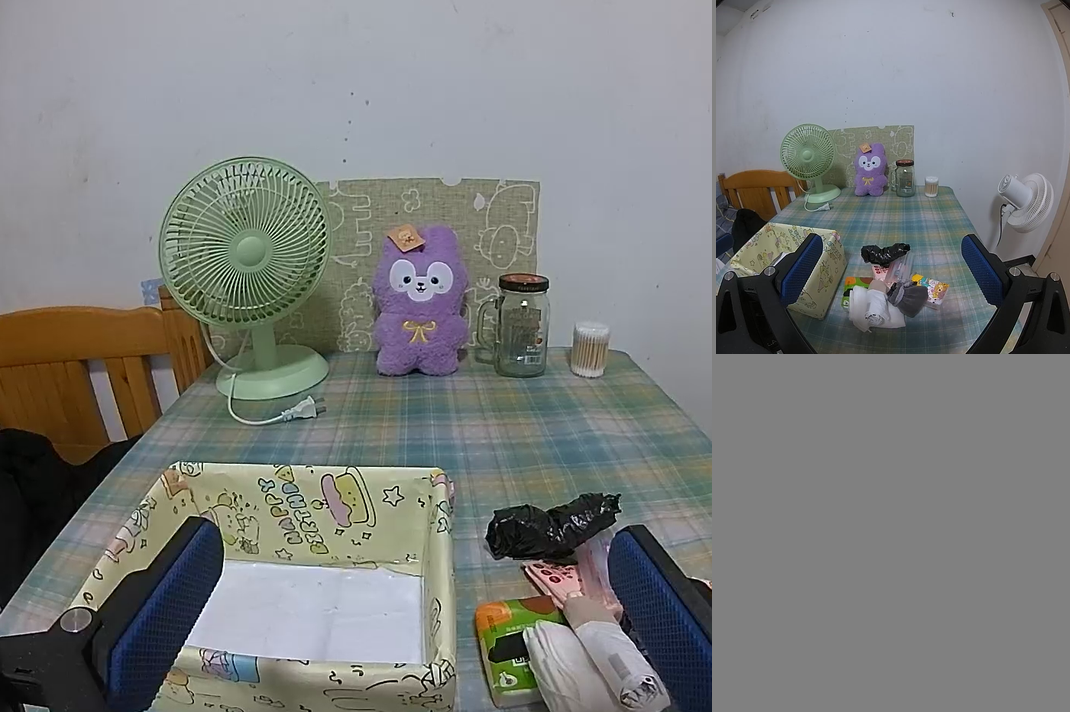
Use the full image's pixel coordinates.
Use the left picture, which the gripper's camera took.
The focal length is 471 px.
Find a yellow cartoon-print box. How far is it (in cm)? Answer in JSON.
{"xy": [332, 625], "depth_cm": 28.4}
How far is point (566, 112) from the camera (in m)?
0.619
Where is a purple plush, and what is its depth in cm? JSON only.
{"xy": [419, 311], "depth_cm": 65.5}
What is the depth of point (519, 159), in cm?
65.6
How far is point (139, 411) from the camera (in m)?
0.807
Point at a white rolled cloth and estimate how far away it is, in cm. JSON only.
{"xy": [592, 678], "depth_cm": 19.5}
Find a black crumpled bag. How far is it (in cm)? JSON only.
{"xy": [550, 526], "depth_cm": 33.1}
